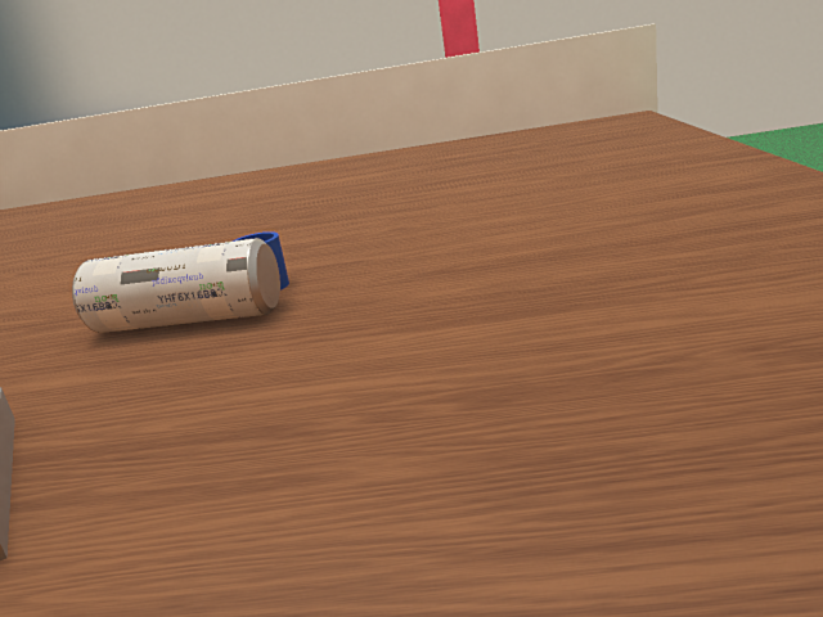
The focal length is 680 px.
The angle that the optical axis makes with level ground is 22 degrees.
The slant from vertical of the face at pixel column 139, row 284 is 27 degrees.
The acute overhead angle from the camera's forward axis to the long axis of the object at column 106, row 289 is 81 degrees.
